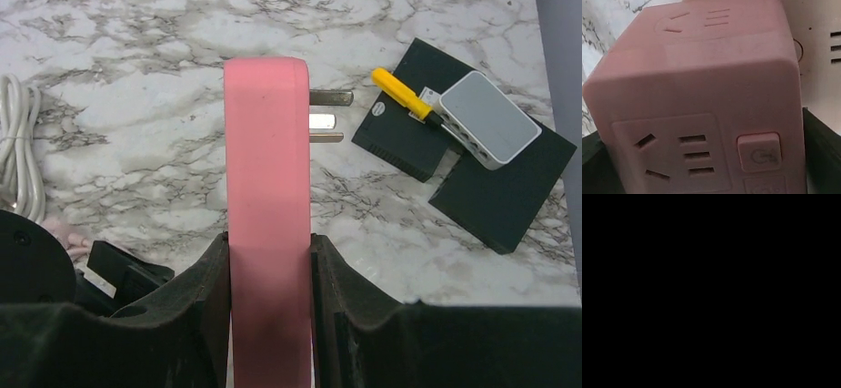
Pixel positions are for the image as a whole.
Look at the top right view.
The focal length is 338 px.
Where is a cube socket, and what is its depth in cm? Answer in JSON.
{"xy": [701, 94], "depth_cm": 9.1}
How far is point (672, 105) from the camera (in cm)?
9.3
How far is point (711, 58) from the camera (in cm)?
9.1
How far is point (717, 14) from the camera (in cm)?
12.6
